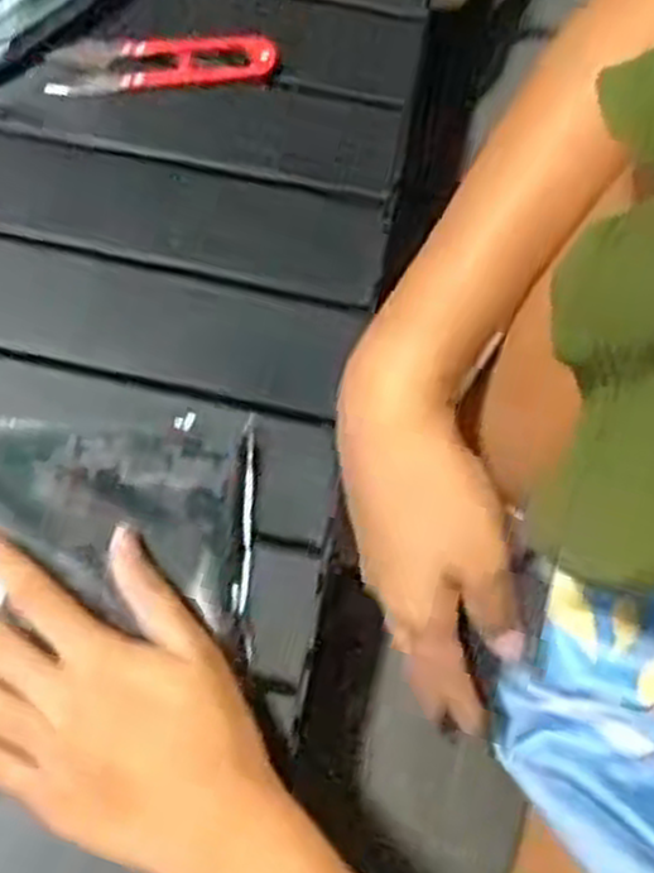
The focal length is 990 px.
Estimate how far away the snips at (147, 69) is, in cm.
51.2
